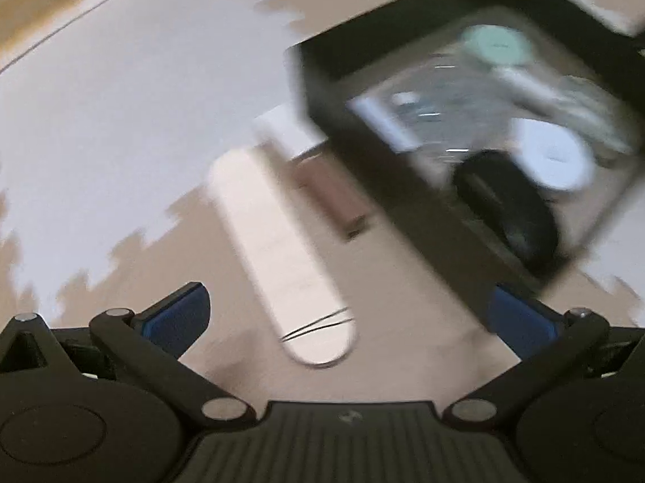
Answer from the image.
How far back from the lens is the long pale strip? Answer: 19.8 cm
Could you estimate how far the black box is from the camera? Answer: 18.7 cm
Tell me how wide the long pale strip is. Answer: 3.6 cm
